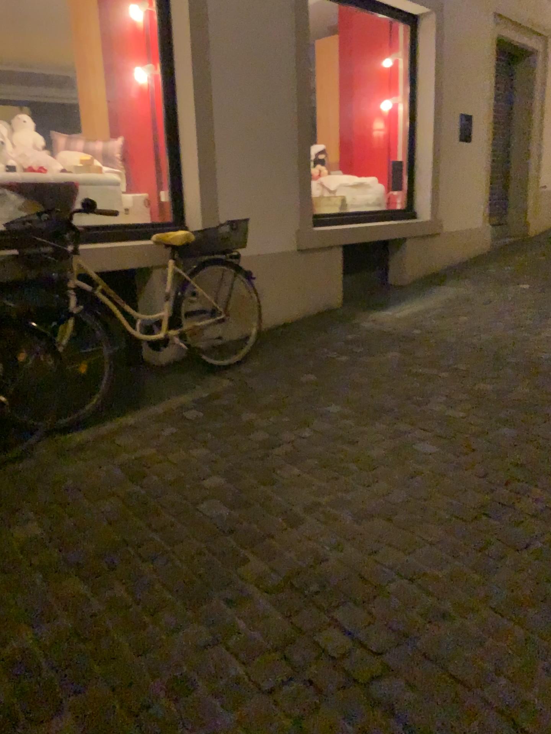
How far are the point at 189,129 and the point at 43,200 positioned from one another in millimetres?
1178

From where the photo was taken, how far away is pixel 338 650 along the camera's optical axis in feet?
5.67

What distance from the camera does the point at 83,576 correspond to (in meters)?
2.08

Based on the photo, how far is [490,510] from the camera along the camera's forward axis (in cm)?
233

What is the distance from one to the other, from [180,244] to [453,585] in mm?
2710

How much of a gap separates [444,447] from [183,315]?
6.42 ft

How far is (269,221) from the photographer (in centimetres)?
468

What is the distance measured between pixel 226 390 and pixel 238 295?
41.9 inches

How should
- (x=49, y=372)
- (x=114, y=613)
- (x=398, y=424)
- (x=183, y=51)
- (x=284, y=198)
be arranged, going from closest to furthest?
(x=114, y=613) < (x=398, y=424) < (x=49, y=372) < (x=183, y=51) < (x=284, y=198)

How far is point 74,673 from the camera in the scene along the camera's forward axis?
170 centimetres

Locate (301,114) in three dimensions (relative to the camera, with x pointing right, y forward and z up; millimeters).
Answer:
(208, 4711, 1877)

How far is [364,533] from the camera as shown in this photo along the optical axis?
7.34ft

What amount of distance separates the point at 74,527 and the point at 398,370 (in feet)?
7.13

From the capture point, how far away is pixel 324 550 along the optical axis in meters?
2.16

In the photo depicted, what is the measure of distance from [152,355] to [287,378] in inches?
36.4

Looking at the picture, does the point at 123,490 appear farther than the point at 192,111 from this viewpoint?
No

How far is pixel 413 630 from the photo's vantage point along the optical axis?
1.78 m

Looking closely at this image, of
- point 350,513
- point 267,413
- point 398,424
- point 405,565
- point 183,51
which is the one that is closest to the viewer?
point 405,565

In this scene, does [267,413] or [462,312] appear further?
[462,312]

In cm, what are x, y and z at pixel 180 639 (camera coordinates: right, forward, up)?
(-27, 180, -82)

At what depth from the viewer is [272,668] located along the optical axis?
168 cm

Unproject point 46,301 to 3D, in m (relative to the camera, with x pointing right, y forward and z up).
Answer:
(-0.98, 2.64, 0.25)

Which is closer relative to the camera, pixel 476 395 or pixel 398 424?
pixel 398 424
